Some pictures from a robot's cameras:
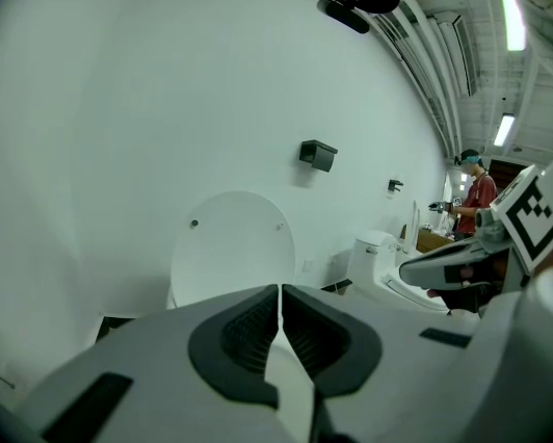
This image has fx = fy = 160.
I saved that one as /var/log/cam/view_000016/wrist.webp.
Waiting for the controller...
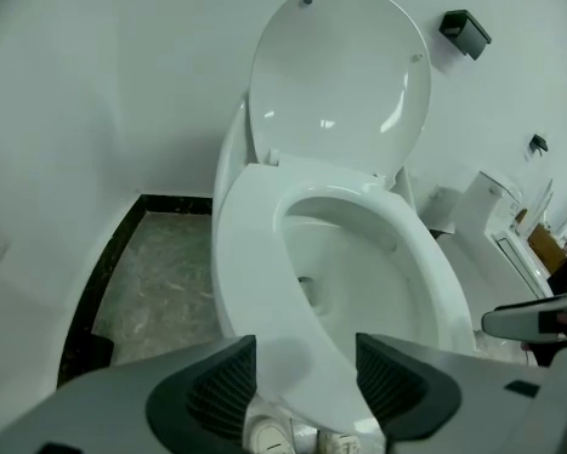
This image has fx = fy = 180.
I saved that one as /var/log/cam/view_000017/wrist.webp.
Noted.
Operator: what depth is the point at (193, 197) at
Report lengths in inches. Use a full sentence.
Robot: Measured from the camera, the point at (193, 197) is 30.8 inches away.
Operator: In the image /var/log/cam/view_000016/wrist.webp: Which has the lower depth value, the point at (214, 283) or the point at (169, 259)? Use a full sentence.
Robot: Out of the point at (214, 283) and the point at (169, 259), closest to the camera is the point at (214, 283).
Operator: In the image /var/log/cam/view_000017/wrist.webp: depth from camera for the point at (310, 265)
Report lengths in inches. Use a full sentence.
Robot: The photo places the point at (310, 265) at a depth of 17.6 inches.
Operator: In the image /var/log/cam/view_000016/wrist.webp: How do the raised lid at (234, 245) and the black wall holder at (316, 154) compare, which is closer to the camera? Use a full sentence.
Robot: Measured from the camera, the closer of the raised lid at (234, 245) and the black wall holder at (316, 154) is the raised lid.
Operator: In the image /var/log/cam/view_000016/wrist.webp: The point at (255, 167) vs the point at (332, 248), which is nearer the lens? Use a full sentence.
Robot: Between the point at (255, 167) and the point at (332, 248), the one that comes first in depth is the point at (255, 167).
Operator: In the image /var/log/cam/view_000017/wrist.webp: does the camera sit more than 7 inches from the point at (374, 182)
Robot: Yes
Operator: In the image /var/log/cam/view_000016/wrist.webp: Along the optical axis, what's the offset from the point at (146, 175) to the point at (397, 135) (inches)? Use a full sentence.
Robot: Relative to the point at (146, 175), the point at (397, 135) is further back by 28.4 inches.
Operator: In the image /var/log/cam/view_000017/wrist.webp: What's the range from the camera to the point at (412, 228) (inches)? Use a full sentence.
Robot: The camera is separated from the point at (412, 228) by 11.3 inches.
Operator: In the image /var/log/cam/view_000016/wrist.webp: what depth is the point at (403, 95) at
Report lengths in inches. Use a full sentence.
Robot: The point at (403, 95) has a depth from the camera of 44.7 inches.
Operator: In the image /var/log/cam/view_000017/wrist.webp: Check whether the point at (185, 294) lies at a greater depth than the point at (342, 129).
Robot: Yes
